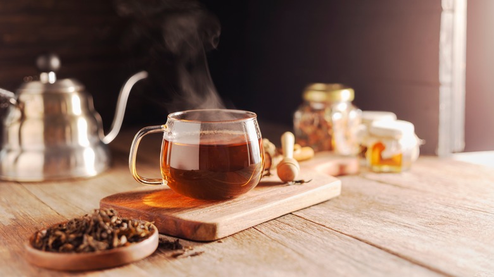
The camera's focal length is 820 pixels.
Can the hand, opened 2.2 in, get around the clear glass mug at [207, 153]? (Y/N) N.
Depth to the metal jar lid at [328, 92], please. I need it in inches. I'd say 41.6 in.
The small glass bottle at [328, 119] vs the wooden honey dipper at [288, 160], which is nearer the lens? It's the wooden honey dipper.
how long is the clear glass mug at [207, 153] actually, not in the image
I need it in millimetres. close to 129 mm
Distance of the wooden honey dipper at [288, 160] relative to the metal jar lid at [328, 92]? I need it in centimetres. Approximately 20.1 cm.
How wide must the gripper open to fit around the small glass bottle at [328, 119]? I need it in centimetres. About 9.0 cm.
